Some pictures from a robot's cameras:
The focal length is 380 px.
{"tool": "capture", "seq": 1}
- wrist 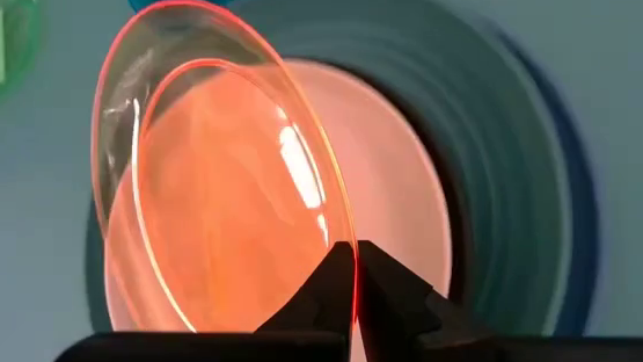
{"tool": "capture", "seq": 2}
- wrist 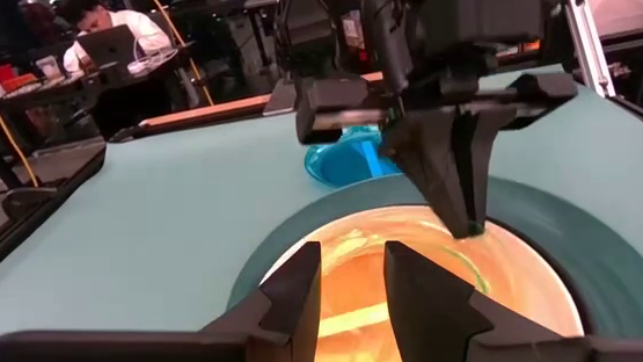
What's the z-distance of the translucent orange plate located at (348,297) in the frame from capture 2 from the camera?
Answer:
The translucent orange plate located at (348,297) in the frame from capture 2 sits 24.5 centimeters from the camera.
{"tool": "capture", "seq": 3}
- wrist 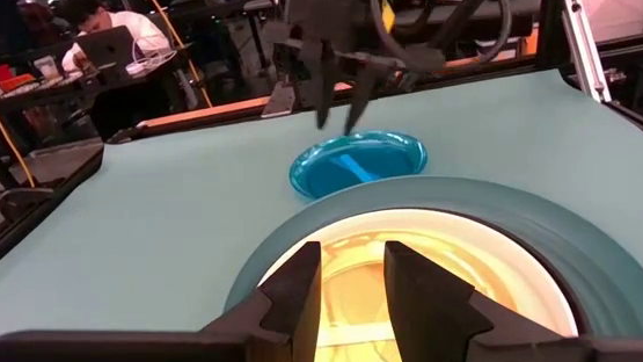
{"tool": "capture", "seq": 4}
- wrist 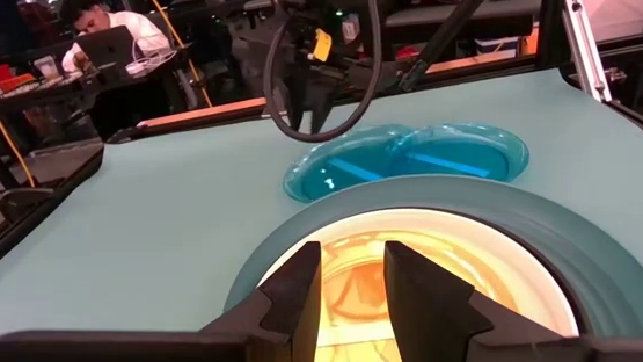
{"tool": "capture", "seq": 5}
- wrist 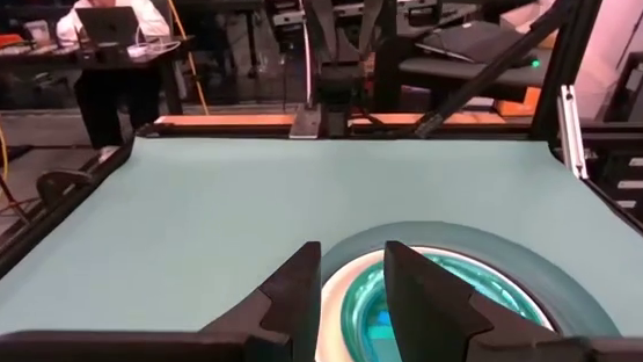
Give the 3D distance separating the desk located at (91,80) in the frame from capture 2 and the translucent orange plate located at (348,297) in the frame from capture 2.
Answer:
The segment joining the desk located at (91,80) in the frame from capture 2 and the translucent orange plate located at (348,297) in the frame from capture 2 has a length of 204.7 centimeters.
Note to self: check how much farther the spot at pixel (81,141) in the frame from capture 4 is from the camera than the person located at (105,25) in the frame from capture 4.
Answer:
The camera's distance to the spot at pixel (81,141) in the frame from capture 4 is greater than its distance to the person located at (105,25) in the frame from capture 4 by 125.8 centimeters.
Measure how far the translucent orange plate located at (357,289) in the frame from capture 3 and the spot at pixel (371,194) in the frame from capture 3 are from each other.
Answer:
The distance of the translucent orange plate located at (357,289) in the frame from capture 3 from the spot at pixel (371,194) in the frame from capture 3 is about 9.7 centimeters.
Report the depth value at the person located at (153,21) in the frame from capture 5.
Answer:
The person located at (153,21) in the frame from capture 5 appears at a camera distance of 219.4 centimeters.
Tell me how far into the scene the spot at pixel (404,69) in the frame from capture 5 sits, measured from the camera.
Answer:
The picture puts the spot at pixel (404,69) in the frame from capture 5 at a depth of 99.3 centimeters.
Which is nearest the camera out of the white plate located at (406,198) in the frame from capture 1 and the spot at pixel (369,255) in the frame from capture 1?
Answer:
In the comparison between the white plate located at (406,198) in the frame from capture 1 and the spot at pixel (369,255) in the frame from capture 1, the closer to the camera is the spot at pixel (369,255) in the frame from capture 1.
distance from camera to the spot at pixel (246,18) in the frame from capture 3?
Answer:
From the lens, the spot at pixel (246,18) in the frame from capture 3 is about 312.9 centimeters away.
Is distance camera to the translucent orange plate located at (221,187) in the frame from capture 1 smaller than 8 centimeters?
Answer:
no
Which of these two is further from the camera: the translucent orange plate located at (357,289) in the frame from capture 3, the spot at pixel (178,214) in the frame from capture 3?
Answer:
Comparing how far the translucent orange plate located at (357,289) in the frame from capture 3 and the spot at pixel (178,214) in the frame from capture 3 are from the camera, the farther is the spot at pixel (178,214) in the frame from capture 3.
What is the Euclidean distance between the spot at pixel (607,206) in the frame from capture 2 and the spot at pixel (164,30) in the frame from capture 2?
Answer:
Measured in 3D, the distance from the spot at pixel (607,206) in the frame from capture 2 to the spot at pixel (164,30) in the frame from capture 2 is 259.4 centimeters.
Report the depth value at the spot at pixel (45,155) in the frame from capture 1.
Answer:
Relative to the camera, the spot at pixel (45,155) in the frame from capture 1 sits at a depth of 32.2 centimeters.
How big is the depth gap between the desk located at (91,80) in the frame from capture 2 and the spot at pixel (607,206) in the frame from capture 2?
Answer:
From the camera, the desk located at (91,80) in the frame from capture 2 is more distant than the spot at pixel (607,206) in the frame from capture 2 by 152.2 centimeters.
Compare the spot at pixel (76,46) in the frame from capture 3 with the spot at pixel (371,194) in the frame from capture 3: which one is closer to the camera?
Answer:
Comparing the spot at pixel (76,46) in the frame from capture 3 and the spot at pixel (371,194) in the frame from capture 3, the smaller distance from the camera belongs to the spot at pixel (371,194) in the frame from capture 3.
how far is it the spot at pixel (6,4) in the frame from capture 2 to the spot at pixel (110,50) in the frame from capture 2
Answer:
The direct distance between the spot at pixel (6,4) in the frame from capture 2 and the spot at pixel (110,50) in the frame from capture 2 works out to 139.4 centimeters.
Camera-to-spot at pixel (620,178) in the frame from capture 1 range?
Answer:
Looking through the camera, the spot at pixel (620,178) in the frame from capture 1 is about 16.3 centimeters away.
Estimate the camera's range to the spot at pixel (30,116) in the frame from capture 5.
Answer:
The depth of the spot at pixel (30,116) in the frame from capture 5 is 323.4 centimeters.
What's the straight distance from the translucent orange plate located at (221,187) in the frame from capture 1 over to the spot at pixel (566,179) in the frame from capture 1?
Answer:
The 3D distance between the translucent orange plate located at (221,187) in the frame from capture 1 and the spot at pixel (566,179) in the frame from capture 1 comes to 13.2 centimeters.
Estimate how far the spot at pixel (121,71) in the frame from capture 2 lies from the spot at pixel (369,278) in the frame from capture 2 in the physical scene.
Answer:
In the real scene, the spot at pixel (369,278) in the frame from capture 2 and the spot at pixel (121,71) in the frame from capture 2 are separated by 204.5 centimeters, point to point.
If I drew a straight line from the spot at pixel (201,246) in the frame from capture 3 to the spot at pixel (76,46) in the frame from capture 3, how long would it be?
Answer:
The distance from the spot at pixel (201,246) in the frame from capture 3 to the spot at pixel (76,46) in the frame from capture 3 is 234.3 centimeters.
